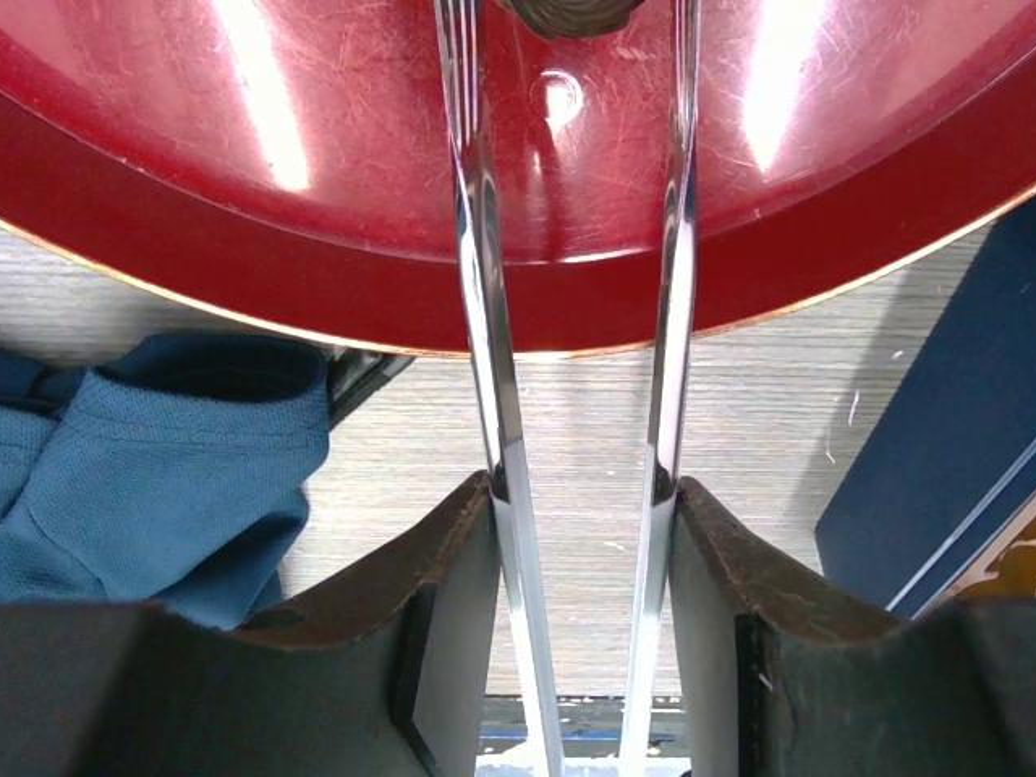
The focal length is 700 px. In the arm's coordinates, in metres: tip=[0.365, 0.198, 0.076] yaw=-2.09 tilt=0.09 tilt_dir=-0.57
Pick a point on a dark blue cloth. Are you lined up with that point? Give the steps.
Dark blue cloth: at (110, 476)
Going straight down, the gripper lands at: (582, 303)
Offset right in the picture: about -0.136 m
Offset up in the picture: about -0.038 m
Picture right, in the arm's axes = (cos(yaw), sin(yaw)) = (cos(-2.09), sin(-2.09)) = (-0.496, -0.868)
Picture up, in the arm's axes = (-sin(yaw), cos(yaw)) = (0.868, -0.496)
Move = offset right * picture right + offset up * picture up = -0.136 * (-0.496, -0.868) + (-0.038) * (0.868, -0.496) = (0.034, 0.137) m
Target = tip + move = (0.365, 0.198) + (0.034, 0.137) = (0.399, 0.335) m
Length of the move = sqrt(0.034^2 + 0.137^2) = 0.141 m
Lined up (within 0.02 m)? 0.141 >= 0.02, so no
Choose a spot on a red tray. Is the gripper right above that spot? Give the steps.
Red tray: at (201, 138)
Going straight down, the gripper lands at: (582, 303)
Offset right in the picture: about -0.084 m
Offset up in the picture: about 0.050 m
Picture right, in the arm's axes = (cos(yaw), sin(yaw)) = (cos(-2.09), sin(-2.09)) = (-0.496, -0.868)
Picture up, in the arm's axes = (-sin(yaw), cos(yaw)) = (0.868, -0.496)
Move = offset right * picture right + offset up * picture up = -0.084 * (-0.496, -0.868) + 0.050 * (0.868, -0.496) = (0.085, 0.048) m
Target = tip + move = (0.365, 0.198) + (0.085, 0.048) = (0.450, 0.246) m
Length of the move = sqrt(0.085^2 + 0.048^2) = 0.098 m
Lined up (within 0.02 m)? 0.098 >= 0.02, so no
